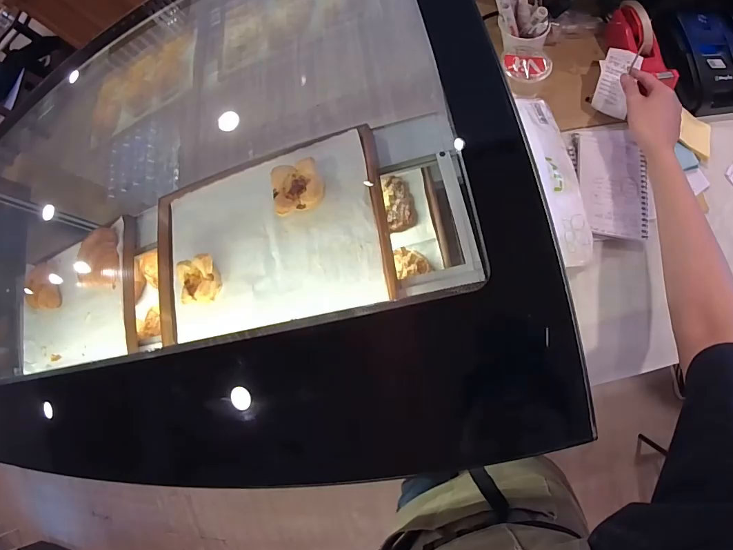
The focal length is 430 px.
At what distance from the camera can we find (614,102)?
51.3 cm

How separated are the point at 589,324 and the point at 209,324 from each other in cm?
53.1

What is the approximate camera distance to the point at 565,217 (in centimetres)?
45.1

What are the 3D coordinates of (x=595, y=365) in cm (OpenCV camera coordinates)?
(31.3, 12.5, 51.5)

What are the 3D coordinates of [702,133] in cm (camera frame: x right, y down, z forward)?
(52.7, -23.4, 49.1)

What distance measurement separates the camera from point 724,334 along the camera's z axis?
0.964ft

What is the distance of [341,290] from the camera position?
53.0cm

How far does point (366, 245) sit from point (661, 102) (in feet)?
1.43

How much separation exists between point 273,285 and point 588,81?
0.58 metres

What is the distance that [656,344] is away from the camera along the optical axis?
0.49 meters

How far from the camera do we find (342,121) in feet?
5.58

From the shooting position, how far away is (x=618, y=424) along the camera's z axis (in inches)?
46.74

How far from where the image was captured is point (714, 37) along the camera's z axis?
42.5cm

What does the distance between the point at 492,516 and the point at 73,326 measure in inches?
30.89

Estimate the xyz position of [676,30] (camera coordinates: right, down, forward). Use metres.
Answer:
(0.486, -0.406, 0.461)

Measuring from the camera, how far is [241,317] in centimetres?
55.9

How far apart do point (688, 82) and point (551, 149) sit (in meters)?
0.31
